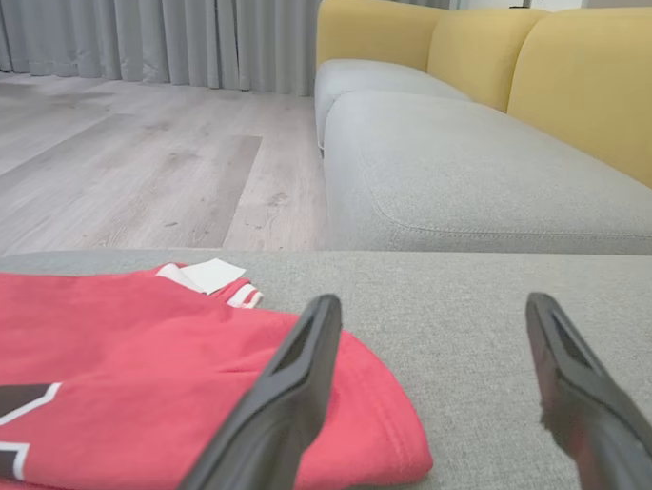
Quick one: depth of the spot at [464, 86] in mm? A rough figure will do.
1948 mm
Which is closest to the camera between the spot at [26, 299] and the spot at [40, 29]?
The spot at [26, 299]
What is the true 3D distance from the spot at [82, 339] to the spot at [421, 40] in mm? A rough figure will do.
2743 mm
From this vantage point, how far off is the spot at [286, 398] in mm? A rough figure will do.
75 mm
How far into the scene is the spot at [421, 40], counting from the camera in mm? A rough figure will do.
2617 mm
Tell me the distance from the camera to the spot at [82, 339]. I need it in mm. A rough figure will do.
230 mm
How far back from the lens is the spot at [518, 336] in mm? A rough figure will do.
275 mm
